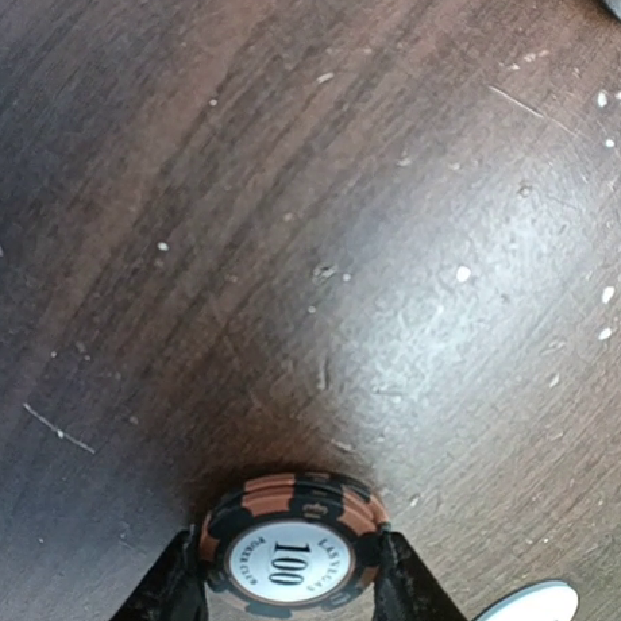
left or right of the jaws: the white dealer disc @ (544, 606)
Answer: My answer: right.
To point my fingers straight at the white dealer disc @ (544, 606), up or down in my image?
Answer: Should be down.
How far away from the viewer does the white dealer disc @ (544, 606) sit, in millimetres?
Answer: The depth is 115mm.
